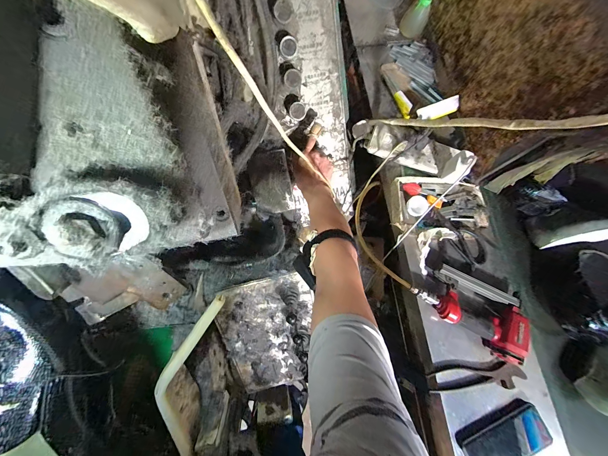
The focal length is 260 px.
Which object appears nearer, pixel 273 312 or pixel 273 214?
pixel 273 312

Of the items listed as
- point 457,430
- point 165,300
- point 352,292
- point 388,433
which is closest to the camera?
point 388,433

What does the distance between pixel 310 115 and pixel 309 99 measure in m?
0.037

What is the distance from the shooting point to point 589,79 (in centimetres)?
39.4

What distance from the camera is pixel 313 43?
583 millimetres

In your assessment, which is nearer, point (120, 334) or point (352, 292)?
point (352, 292)

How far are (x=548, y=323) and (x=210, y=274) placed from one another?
801 mm

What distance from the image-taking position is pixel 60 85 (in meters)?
0.141

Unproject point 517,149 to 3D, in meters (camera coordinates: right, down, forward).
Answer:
(0.433, -0.159, 0.531)

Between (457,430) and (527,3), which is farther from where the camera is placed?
(457,430)

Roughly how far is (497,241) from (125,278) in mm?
763

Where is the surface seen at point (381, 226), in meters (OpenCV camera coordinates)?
(0.323, -0.005, 1.086)

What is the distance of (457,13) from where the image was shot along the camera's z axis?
24.01 inches

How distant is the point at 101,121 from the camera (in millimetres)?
152

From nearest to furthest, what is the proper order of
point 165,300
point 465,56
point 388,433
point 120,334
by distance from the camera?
point 388,433
point 165,300
point 120,334
point 465,56

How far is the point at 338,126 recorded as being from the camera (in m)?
0.681

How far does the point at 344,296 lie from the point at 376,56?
68.0cm

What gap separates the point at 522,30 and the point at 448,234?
1.319 feet

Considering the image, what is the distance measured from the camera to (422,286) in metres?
0.597

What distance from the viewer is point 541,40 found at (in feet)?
1.462

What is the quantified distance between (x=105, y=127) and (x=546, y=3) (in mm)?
656

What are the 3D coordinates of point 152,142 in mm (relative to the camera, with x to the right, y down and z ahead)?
(-95, -53, 163)

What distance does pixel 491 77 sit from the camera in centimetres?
55.7
